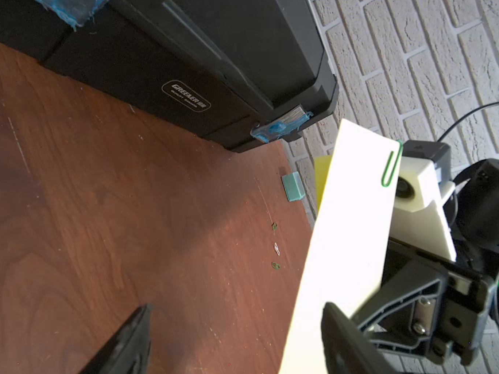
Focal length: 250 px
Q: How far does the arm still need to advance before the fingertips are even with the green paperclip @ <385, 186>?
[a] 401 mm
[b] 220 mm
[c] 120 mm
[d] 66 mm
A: [d] 66 mm
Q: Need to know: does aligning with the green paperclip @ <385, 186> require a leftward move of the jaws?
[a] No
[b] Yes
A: [a] No
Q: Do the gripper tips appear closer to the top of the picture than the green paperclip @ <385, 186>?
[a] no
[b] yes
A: [a] no
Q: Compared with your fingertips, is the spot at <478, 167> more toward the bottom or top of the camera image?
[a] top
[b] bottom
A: [a] top
